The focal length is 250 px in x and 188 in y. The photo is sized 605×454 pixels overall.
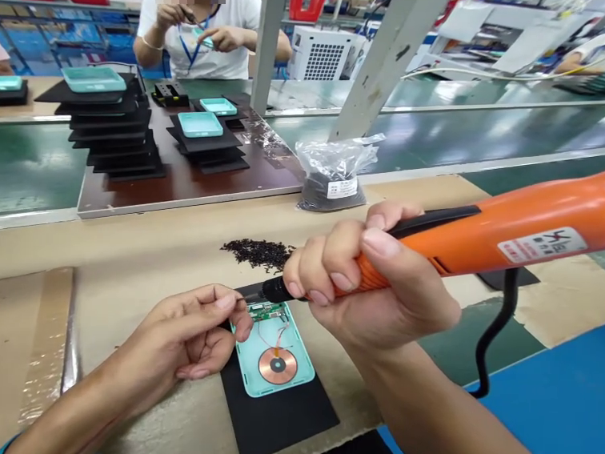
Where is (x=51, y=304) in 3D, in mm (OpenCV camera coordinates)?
(-291, 120, 259)

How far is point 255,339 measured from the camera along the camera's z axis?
286mm

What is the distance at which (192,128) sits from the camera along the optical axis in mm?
428

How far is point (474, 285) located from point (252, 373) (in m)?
0.362

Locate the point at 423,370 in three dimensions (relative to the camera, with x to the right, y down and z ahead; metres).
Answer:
(0.081, 0.131, 0.195)

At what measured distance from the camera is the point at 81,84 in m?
0.286

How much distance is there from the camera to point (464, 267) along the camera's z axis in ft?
0.469

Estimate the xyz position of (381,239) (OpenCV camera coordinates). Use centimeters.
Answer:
(3.8, 0.8, 13.2)

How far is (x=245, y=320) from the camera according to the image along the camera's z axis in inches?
9.42

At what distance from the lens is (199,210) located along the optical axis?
0.420 m

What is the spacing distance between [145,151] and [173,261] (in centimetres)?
24.6

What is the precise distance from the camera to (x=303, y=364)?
27.9cm

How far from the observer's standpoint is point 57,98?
265 millimetres

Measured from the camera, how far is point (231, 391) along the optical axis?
252 millimetres
